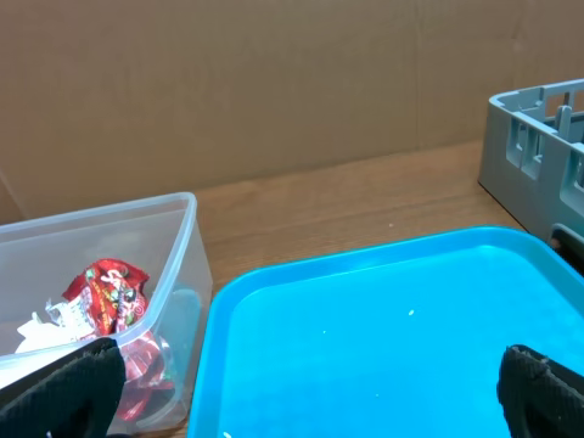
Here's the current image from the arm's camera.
[request] The tub located at (178, 245) within 0.4 metres of the fingers' ends?
(A) No
(B) Yes
[reply] B
